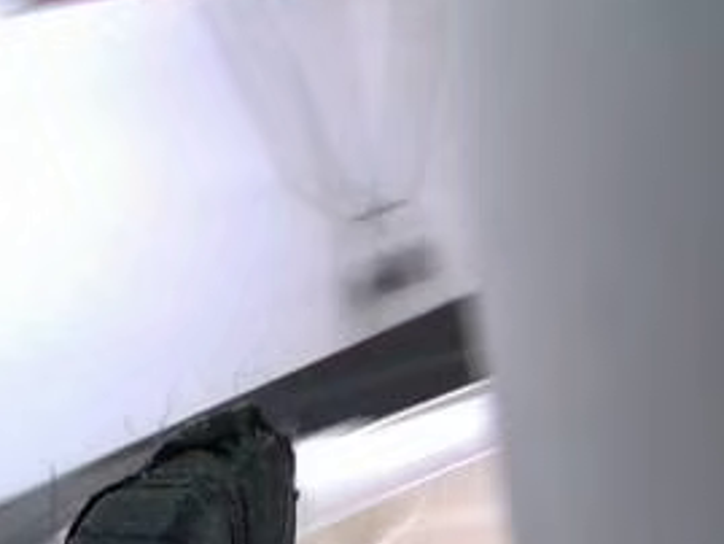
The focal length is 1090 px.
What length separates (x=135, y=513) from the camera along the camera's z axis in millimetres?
80

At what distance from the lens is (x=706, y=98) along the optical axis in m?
0.035

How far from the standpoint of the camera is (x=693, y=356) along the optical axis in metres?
0.038

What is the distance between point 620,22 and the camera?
0.037 m

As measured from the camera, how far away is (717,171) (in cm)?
3.5

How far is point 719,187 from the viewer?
0.035 metres
